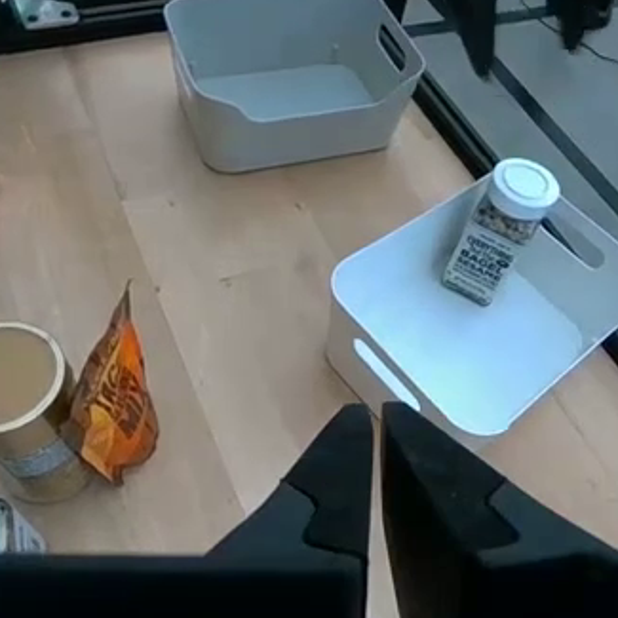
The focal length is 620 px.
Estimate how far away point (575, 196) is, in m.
1.827
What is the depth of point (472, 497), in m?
0.069
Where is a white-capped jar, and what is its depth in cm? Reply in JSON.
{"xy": [520, 198], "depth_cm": 38.9}
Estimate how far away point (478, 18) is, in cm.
30.8
